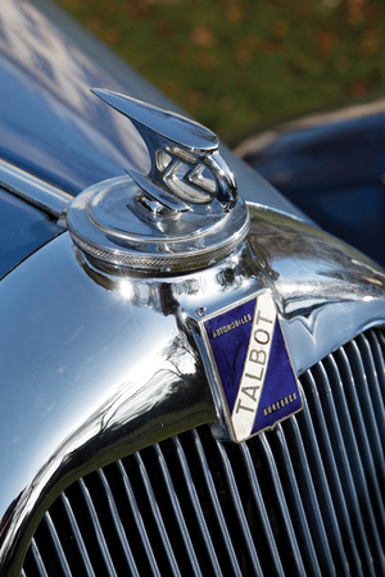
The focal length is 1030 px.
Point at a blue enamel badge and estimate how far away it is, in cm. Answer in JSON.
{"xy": [252, 366], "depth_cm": 50.5}
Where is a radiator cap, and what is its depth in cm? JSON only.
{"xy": [162, 199], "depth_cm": 50.1}
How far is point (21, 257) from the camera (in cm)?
52.0
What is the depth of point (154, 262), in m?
0.482
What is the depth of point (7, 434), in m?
0.468
